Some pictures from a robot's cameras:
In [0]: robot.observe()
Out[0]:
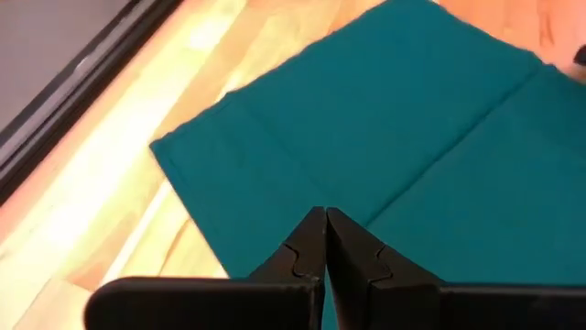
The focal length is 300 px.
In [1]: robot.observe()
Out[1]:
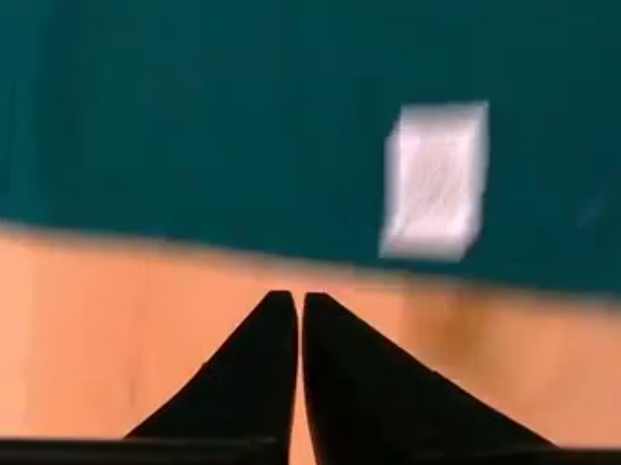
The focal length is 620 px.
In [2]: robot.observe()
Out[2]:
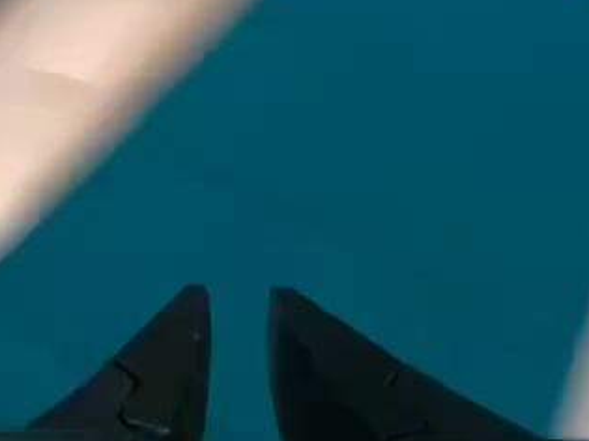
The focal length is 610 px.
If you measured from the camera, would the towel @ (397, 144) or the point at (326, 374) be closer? The point at (326, 374).
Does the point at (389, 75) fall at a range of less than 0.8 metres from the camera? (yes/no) Yes.
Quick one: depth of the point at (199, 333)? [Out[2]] Approximately 0.083 metres.
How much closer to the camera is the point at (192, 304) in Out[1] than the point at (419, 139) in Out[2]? 0.106 metres.
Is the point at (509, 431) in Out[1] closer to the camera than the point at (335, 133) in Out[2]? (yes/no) Yes.
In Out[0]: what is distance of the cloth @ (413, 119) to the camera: Approximately 0.335 metres.
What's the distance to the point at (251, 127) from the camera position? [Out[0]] Approximately 0.344 metres.
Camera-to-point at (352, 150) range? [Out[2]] Approximately 0.312 metres.
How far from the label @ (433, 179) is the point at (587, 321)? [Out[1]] Approximately 0.060 metres.
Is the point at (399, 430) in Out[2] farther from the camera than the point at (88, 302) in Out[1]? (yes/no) No.
